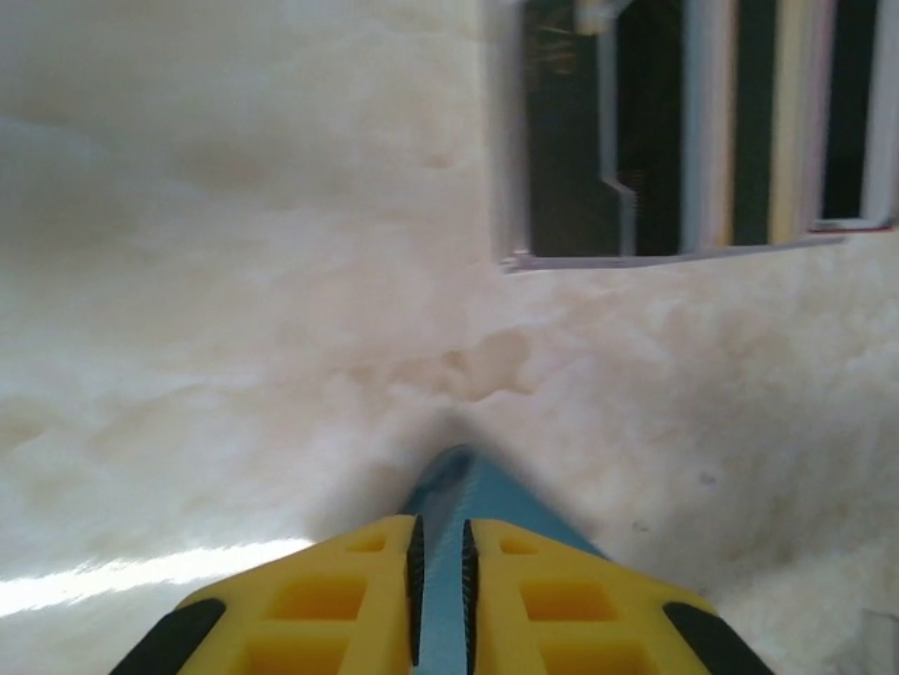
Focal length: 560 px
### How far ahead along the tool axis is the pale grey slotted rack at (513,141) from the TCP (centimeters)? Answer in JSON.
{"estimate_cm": 14.1}

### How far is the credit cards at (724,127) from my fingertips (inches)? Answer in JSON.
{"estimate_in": 6.1}

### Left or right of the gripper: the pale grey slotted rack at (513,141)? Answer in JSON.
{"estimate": "right"}

